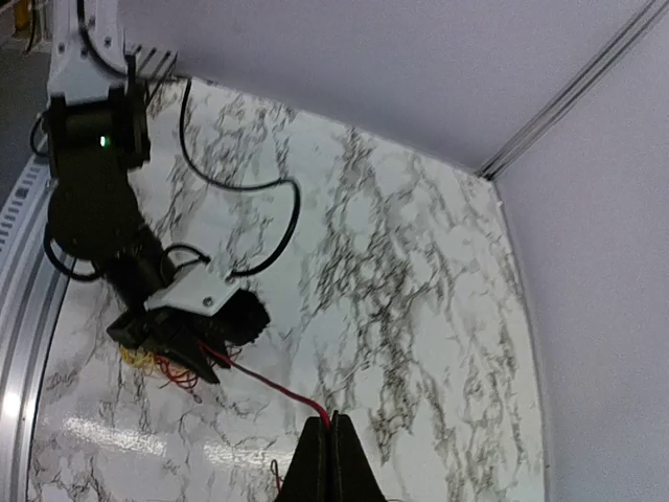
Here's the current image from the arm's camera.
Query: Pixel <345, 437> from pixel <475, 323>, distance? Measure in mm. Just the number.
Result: 508
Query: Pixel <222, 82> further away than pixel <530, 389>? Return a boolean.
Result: true
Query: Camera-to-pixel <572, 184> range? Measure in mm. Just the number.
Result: 569
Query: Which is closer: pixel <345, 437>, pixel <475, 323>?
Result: pixel <345, 437>
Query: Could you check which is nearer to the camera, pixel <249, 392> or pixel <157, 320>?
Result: pixel <157, 320>
